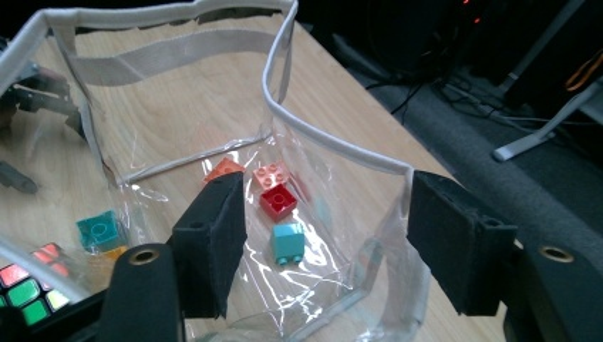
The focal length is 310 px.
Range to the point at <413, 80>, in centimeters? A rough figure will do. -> Looks like 172 cm.
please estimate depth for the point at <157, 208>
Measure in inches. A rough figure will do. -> The depth is 13 in.
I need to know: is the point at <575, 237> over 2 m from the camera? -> No
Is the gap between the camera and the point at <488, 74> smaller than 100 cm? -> No
